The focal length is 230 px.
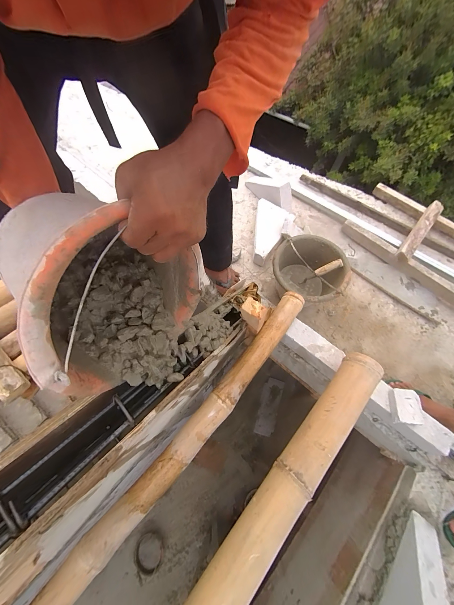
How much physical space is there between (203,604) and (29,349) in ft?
1.98

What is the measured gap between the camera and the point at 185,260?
1.171 ft

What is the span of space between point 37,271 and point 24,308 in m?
0.04

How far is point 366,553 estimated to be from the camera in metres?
0.72

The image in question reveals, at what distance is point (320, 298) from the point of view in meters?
0.80

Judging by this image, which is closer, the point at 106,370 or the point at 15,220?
the point at 15,220

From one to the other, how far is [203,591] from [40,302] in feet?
2.11

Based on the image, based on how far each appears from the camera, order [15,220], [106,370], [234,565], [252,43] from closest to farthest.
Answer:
[252,43]
[15,220]
[106,370]
[234,565]

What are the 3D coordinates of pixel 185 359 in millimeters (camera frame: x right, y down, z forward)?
(-91, 124, 508)

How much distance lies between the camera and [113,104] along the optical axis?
1402 mm

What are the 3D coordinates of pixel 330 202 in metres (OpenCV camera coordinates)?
(0.539, -0.520, 1.217)

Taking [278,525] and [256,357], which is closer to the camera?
[278,525]

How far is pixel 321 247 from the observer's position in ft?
3.06

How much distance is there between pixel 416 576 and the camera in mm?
602

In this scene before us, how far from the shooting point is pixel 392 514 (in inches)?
28.91

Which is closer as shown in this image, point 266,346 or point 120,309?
point 120,309

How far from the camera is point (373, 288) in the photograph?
40.85 inches

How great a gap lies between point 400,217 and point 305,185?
1.656 ft

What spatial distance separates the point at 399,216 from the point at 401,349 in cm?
68.8

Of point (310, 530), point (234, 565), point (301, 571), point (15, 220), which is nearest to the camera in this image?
point (15, 220)

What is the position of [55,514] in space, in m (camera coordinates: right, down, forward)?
(-0.214, 0.264, 0.290)

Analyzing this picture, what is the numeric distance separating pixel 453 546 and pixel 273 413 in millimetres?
2035

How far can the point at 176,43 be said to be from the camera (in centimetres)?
36.9
